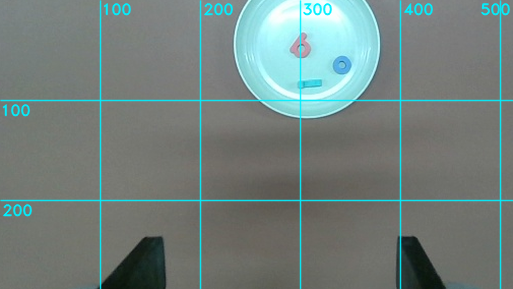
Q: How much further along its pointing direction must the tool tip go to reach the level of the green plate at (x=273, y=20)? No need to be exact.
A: Around 39 cm.
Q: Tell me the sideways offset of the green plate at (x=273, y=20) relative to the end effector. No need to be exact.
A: Left: 4 cm.
